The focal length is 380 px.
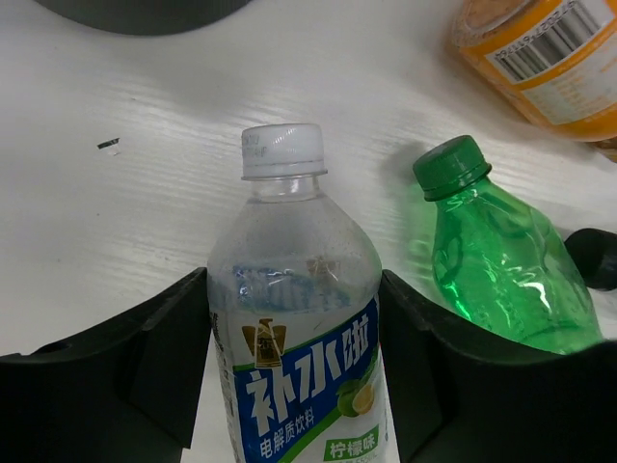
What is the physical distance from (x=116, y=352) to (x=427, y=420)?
0.069 meters

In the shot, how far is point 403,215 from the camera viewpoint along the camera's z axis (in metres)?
0.206

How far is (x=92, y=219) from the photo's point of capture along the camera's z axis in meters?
0.192

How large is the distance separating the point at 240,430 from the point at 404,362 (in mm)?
61

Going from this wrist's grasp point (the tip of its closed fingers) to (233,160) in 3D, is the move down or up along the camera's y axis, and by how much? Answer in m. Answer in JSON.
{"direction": "up", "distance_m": 0.055}

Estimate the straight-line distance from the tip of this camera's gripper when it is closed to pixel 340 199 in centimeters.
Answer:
6.7

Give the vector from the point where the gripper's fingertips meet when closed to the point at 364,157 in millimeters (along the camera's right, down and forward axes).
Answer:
(34, -58, 49)

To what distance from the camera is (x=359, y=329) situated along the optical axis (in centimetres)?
12.4

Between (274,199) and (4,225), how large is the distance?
0.154 m

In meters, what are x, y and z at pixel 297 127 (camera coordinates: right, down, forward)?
(-0.005, -0.036, 0.124)

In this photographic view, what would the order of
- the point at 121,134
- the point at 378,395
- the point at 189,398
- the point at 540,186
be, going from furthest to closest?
the point at 540,186 → the point at 121,134 → the point at 378,395 → the point at 189,398

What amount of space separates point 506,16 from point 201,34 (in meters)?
0.134

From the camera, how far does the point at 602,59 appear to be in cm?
13.7

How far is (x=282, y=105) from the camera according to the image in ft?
0.626

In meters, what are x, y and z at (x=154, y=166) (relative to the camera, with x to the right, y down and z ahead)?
(-0.079, -0.036, 0.190)

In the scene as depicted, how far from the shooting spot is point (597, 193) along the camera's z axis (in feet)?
0.701

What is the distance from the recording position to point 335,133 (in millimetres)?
196

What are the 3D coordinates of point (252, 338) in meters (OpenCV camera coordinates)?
(-0.019, 0.032, 0.119)

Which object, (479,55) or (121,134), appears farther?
(121,134)

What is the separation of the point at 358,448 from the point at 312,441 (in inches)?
0.70

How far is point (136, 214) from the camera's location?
19.3 cm

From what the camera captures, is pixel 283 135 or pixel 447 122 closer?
pixel 283 135

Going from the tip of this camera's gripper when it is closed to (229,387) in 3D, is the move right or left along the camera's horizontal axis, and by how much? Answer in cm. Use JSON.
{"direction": "left", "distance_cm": 2.1}

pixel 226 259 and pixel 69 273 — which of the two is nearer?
pixel 226 259

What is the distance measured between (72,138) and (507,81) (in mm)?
201

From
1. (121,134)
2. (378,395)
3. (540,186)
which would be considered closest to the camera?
(378,395)

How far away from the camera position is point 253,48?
0.185m
